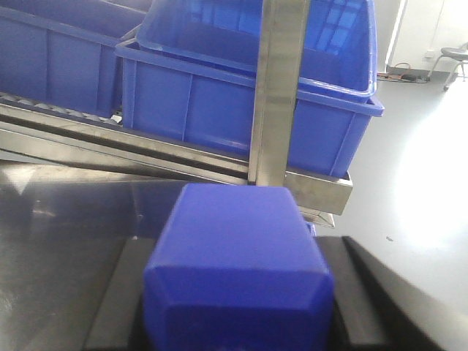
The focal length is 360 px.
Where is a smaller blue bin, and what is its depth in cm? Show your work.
Pixel: (239, 279)
Endpoints: (145, 267), (327, 267)
Size in pixels = 327 - 145 = 182 px
Real size ~ 3.8 cm
Distance from the camera = focal length * real size / size in pixels = 360 * 3.8 / 182 = 7.5 cm
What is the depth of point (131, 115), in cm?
68.4
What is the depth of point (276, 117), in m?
0.578
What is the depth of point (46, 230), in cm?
50.0
